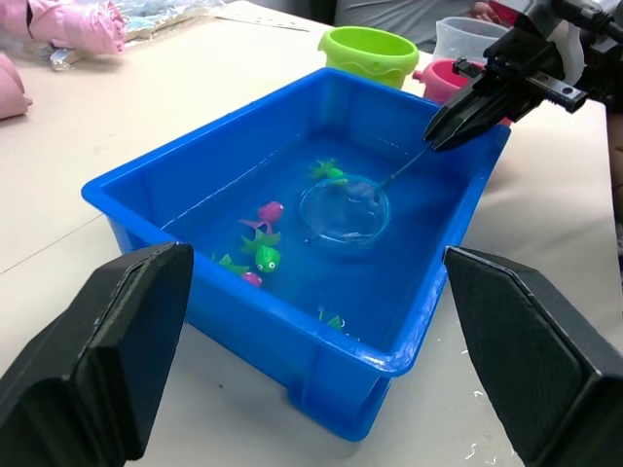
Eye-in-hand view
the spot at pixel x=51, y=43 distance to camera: 0.519 m
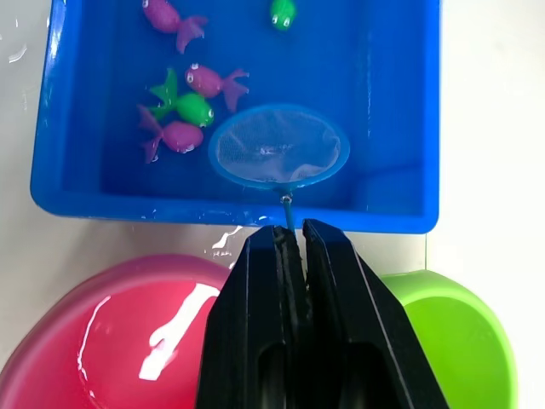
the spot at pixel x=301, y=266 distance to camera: 0.073 m
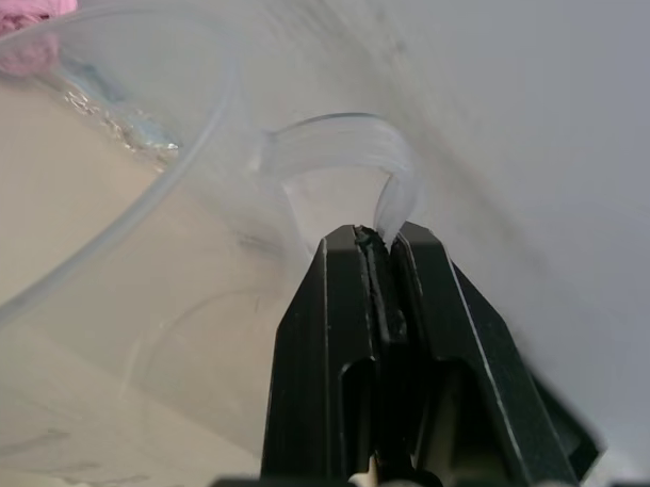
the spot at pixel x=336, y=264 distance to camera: 0.069 m
